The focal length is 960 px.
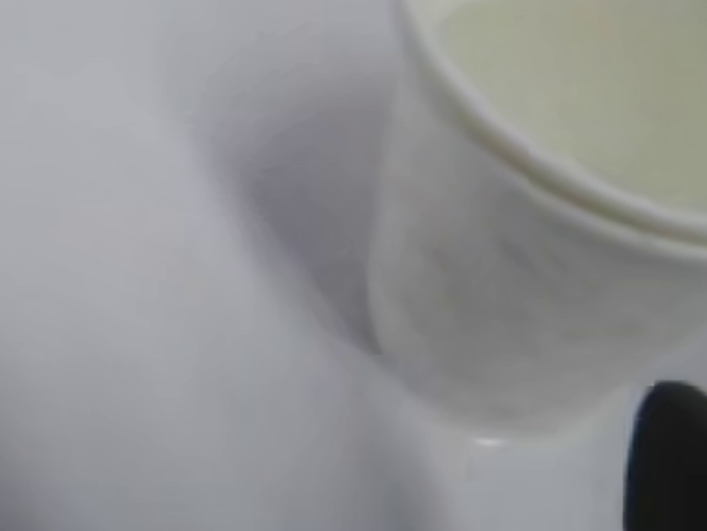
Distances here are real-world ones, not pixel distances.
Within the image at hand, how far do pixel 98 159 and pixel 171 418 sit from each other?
0.07 m

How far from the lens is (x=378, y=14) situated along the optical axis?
255 mm

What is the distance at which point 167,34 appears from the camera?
0.24 m

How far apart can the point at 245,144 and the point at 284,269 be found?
3.6cm

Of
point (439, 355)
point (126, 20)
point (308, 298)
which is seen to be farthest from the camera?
point (126, 20)

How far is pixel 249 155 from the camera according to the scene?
0.22 m

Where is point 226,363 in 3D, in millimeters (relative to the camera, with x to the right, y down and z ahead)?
(-25, 19, 190)

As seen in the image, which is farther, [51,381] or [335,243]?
[335,243]

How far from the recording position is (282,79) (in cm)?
23.6

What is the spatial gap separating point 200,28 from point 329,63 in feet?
0.11

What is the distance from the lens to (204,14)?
0.24m

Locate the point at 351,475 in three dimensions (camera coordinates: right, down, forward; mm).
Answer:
(-1, 38, 182)

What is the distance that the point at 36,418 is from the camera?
0.581 feet

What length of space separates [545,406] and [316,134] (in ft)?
0.28

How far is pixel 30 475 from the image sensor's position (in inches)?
6.74

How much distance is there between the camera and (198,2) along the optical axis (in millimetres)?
247

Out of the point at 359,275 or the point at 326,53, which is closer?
the point at 359,275
